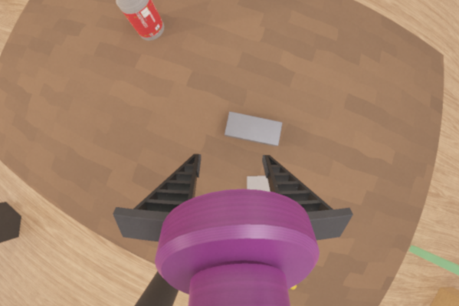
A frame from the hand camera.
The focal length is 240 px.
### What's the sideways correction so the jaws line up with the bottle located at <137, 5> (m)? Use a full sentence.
The arm's lateral step to align the jaws with the bottle located at <137, 5> is 0.149 meters left.

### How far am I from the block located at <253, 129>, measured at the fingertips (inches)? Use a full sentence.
The distance from the fingertips to the block located at <253, 129> is 9.5 inches.

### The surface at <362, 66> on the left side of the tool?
No.

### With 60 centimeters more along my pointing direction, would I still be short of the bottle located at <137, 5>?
No.

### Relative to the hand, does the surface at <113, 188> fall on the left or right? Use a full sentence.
The surface at <113, 188> lies to the gripper's left.

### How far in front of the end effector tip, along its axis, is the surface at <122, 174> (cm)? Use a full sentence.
Ignoring sideways offset, the surface at <122, 174> is ahead of the fingertips along the gripper's pointing direction by 20.0 centimeters.

